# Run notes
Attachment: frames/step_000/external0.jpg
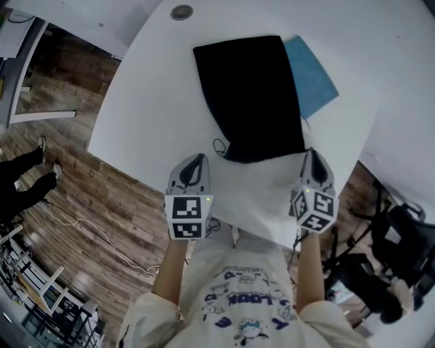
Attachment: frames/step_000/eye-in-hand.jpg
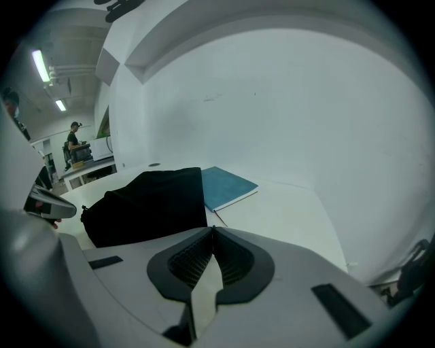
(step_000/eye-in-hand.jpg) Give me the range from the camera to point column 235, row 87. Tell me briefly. The camera is 28cm from point column 235, row 87.
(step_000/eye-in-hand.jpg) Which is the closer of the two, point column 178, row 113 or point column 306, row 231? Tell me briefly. Point column 306, row 231 is in front.
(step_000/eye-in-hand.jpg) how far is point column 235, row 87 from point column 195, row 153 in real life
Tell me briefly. Around 32cm, point to point.
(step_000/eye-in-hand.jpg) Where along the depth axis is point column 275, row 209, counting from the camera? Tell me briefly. The depth is 21cm.
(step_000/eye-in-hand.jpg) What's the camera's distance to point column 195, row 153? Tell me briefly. About 46cm from the camera.
